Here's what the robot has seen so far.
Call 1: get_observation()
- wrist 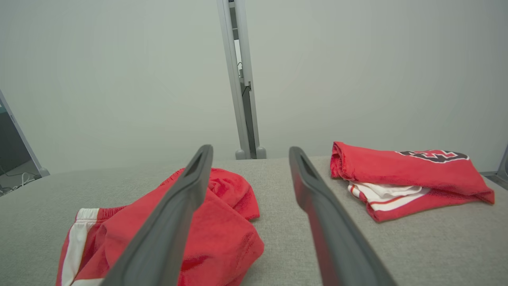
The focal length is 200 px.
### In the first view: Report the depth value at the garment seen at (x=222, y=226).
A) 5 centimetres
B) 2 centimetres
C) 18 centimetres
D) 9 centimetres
C

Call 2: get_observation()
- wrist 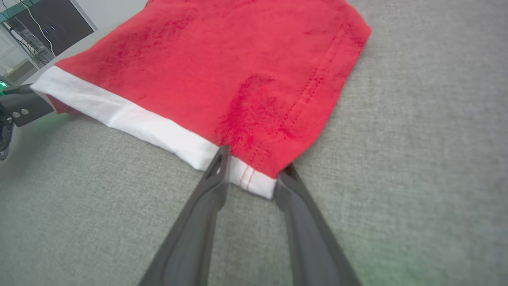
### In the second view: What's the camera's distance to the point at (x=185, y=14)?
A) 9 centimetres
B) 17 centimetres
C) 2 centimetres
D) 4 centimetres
B

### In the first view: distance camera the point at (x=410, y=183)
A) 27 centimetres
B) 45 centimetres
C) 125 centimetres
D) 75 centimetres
A

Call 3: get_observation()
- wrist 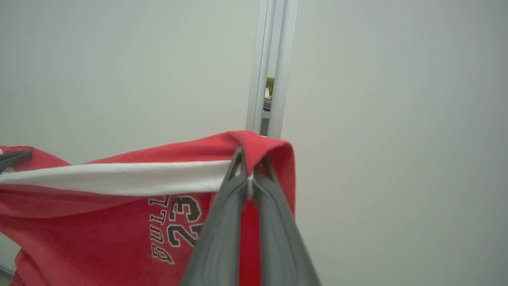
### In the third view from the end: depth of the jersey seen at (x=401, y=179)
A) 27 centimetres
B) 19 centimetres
A

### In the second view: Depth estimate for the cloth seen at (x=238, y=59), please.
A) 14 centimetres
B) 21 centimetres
A

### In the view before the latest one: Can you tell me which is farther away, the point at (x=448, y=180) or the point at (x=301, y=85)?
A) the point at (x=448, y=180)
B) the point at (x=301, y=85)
B

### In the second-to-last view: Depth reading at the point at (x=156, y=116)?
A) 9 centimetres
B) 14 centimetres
B

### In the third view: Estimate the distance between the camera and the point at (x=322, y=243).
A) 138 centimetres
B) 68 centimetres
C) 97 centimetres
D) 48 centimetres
D

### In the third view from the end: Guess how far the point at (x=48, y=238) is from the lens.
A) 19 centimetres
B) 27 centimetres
B

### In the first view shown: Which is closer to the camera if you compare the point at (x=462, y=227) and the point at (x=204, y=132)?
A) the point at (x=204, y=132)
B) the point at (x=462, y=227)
B

